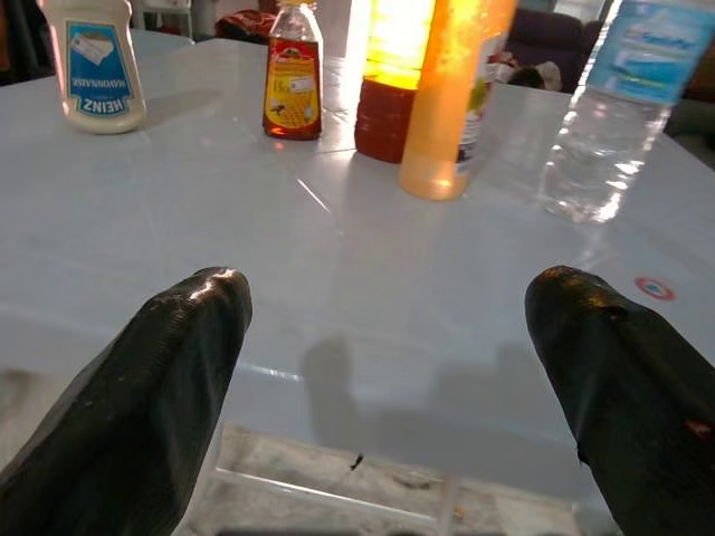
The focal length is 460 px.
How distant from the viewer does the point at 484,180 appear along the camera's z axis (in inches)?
16.29

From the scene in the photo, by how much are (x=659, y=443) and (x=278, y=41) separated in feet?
1.366

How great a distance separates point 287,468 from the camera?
982 mm

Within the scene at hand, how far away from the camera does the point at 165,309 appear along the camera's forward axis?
75 mm

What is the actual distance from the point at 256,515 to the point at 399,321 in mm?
834

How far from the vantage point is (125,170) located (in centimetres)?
33.8

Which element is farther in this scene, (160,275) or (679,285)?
(679,285)

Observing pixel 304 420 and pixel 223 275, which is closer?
pixel 223 275

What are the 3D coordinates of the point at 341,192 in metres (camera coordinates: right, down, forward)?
(-0.014, -0.058, 0.354)

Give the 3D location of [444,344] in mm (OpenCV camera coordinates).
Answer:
(41, 37, 226)

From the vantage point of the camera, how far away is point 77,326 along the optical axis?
20.8 cm

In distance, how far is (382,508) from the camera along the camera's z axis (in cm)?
94.3

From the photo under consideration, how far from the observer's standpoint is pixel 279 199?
330mm

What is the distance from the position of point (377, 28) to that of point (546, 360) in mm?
345

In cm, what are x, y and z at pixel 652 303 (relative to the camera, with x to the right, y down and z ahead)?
(17.7, 2.0, 28.0)

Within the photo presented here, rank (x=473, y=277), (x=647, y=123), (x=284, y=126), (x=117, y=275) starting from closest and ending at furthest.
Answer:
(x=117, y=275)
(x=473, y=277)
(x=647, y=123)
(x=284, y=126)

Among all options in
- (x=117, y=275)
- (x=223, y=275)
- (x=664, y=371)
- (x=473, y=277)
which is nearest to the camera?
(x=664, y=371)

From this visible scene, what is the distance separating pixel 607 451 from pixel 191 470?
6.8 cm

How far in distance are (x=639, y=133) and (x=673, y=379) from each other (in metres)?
0.321

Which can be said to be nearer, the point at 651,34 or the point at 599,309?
the point at 599,309

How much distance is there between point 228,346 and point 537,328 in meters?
0.065

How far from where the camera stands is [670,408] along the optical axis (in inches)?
2.37

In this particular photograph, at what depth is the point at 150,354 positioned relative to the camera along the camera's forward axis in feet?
0.215
